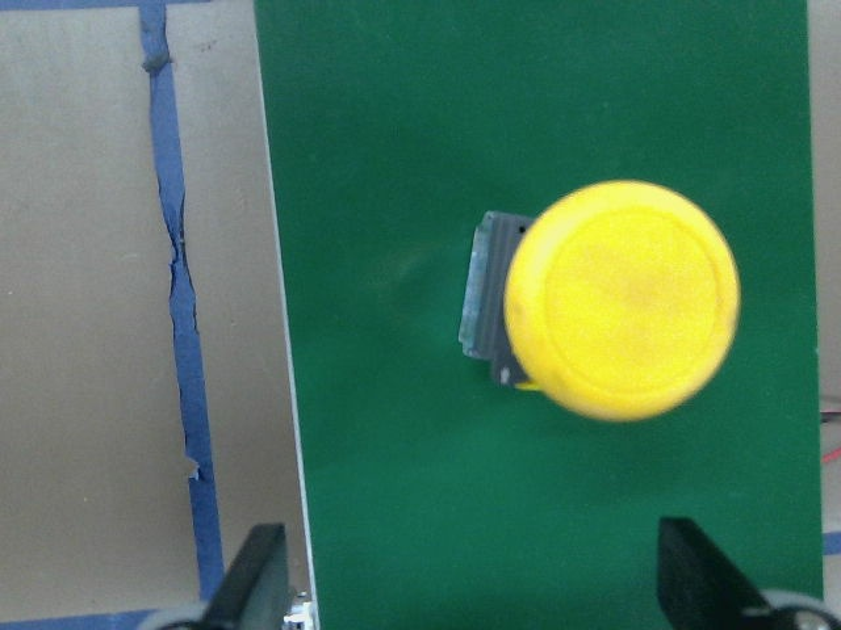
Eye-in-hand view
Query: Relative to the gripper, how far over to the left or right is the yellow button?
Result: right by 3.1 cm
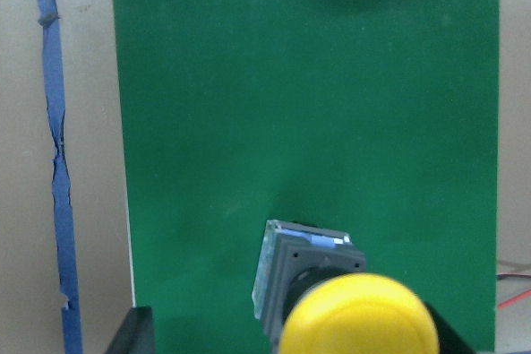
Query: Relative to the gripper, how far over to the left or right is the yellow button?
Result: right by 1.7 cm
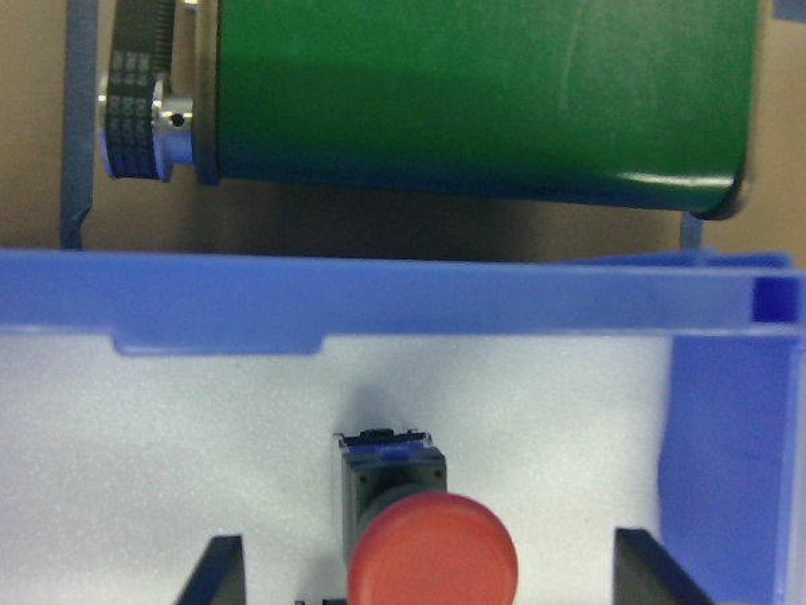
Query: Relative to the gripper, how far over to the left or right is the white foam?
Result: left by 10.8 cm
